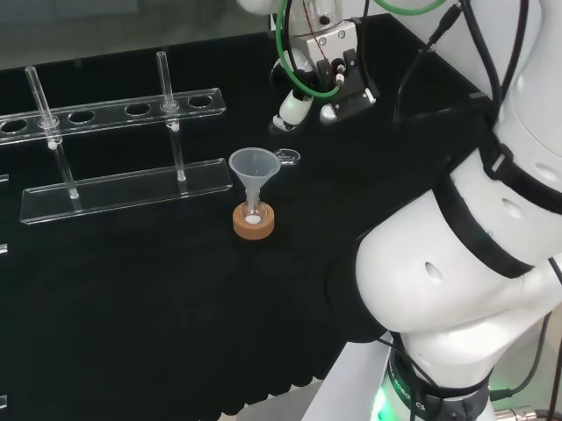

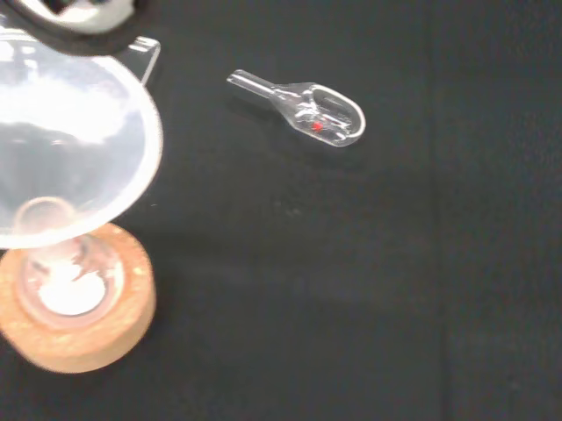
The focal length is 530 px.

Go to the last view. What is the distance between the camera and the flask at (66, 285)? approx. 27.0 cm
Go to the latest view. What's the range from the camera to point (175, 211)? approx. 34.6 cm
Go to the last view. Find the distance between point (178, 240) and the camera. approx. 33.6 cm
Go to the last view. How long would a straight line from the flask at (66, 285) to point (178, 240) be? approx. 8.1 cm
